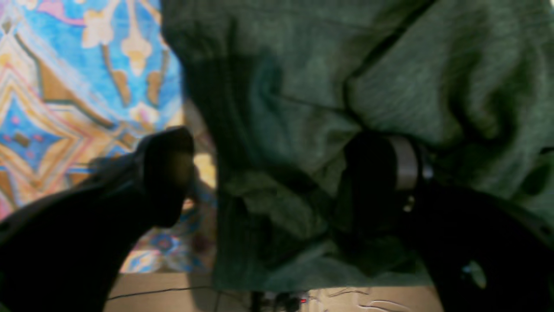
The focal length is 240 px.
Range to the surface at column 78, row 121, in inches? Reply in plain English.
The surface at column 78, row 121 appears at a camera distance of 3.8 in.
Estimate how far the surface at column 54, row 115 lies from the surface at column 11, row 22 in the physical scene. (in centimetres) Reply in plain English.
The distance of the surface at column 11, row 22 from the surface at column 54, row 115 is about 3.3 cm.
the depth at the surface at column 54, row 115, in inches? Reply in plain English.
In camera coordinates, the surface at column 54, row 115 has a depth of 3.7 in.
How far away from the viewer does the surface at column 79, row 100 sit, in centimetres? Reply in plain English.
Seen from the camera, the surface at column 79, row 100 lies at a depth of 9.3 cm.
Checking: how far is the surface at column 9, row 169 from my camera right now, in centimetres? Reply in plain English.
The surface at column 9, row 169 sits 9.8 cm from the camera.
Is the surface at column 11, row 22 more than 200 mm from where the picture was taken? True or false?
false
